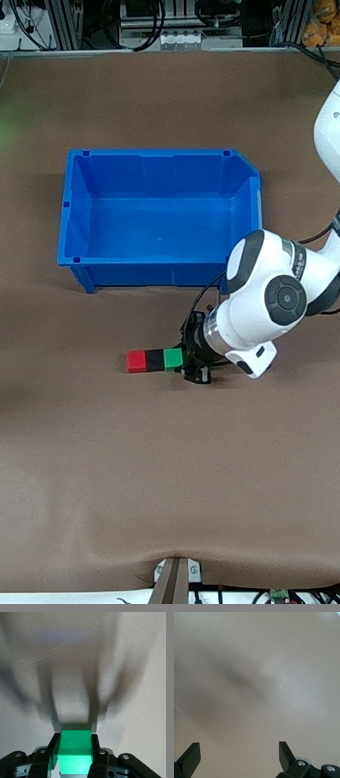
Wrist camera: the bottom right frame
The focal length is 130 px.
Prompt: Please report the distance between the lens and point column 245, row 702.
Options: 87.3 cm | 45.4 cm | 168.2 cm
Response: 45.4 cm

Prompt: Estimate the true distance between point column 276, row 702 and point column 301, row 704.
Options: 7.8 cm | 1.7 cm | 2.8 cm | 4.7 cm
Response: 7.8 cm

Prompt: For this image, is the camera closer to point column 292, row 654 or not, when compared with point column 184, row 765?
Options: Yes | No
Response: No

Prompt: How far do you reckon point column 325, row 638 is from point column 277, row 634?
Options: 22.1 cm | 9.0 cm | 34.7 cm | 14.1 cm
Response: 14.1 cm

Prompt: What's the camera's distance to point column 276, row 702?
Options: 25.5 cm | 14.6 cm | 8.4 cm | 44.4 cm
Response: 44.4 cm

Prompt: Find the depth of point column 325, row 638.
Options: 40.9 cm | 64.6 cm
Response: 40.9 cm

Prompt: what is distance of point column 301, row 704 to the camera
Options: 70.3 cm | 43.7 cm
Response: 43.7 cm

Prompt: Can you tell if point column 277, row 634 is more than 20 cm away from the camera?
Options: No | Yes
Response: Yes

